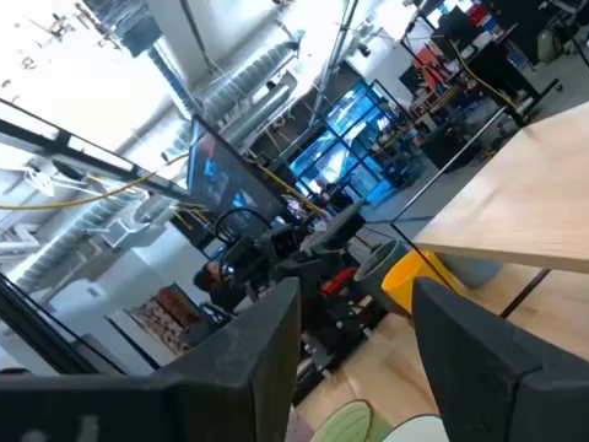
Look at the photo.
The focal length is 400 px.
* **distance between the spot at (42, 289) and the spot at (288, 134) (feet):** 9.9
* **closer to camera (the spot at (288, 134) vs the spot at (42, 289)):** spot at (42, 289)
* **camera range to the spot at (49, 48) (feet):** 8.2
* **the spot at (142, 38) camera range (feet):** 8.6
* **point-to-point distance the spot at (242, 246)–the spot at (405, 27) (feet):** 15.4
